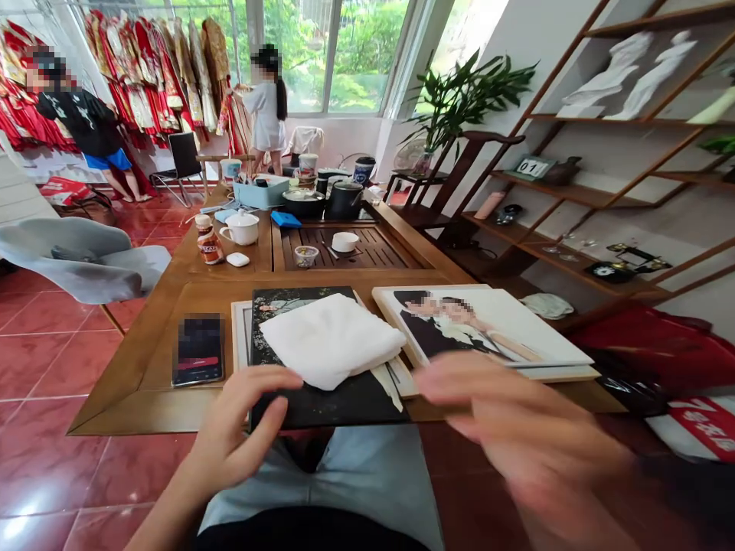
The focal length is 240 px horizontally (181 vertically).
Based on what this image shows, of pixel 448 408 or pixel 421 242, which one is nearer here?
pixel 448 408

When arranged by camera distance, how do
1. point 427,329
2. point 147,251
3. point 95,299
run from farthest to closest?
point 147,251 → point 95,299 → point 427,329

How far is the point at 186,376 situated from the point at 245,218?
1.747ft

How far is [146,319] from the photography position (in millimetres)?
373

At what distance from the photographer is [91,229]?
0.753 m

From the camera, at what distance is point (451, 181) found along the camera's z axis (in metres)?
1.845

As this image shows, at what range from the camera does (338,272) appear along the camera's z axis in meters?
0.640

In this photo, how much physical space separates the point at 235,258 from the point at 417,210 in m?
1.770

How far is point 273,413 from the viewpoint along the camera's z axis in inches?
7.23

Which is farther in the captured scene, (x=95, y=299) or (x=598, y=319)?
(x=598, y=319)

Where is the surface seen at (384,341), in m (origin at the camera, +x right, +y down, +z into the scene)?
(0.020, 0.118, 0.354)

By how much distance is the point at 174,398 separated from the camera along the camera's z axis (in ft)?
0.923

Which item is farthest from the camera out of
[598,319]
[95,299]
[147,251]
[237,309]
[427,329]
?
[598,319]

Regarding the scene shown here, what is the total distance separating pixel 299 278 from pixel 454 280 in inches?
15.28

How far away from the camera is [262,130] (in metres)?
2.223

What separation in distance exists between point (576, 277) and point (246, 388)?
2.016m

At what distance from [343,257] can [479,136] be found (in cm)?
145.5

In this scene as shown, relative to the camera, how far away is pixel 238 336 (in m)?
0.369

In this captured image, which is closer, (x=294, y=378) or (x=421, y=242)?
(x=294, y=378)

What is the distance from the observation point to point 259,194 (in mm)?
868

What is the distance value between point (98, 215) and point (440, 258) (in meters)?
2.672

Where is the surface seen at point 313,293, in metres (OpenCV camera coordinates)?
(-0.105, 0.049, 0.482)

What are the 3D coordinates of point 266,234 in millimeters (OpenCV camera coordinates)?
(-325, -184, 757)
